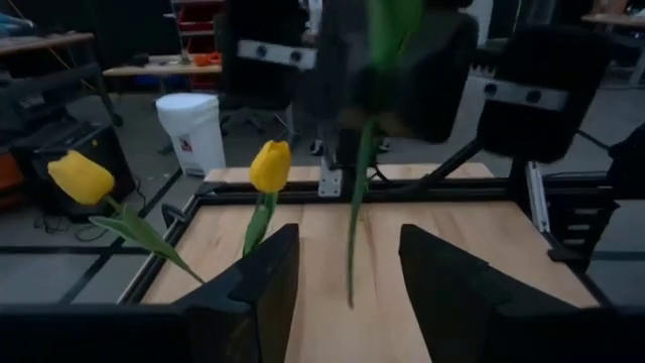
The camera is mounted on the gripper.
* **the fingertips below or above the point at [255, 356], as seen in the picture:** above
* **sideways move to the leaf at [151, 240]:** 18 cm left
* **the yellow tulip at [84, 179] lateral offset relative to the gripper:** 21 cm left
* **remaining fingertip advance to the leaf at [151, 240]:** 18 cm
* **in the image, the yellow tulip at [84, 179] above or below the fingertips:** above
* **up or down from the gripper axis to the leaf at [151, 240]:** down
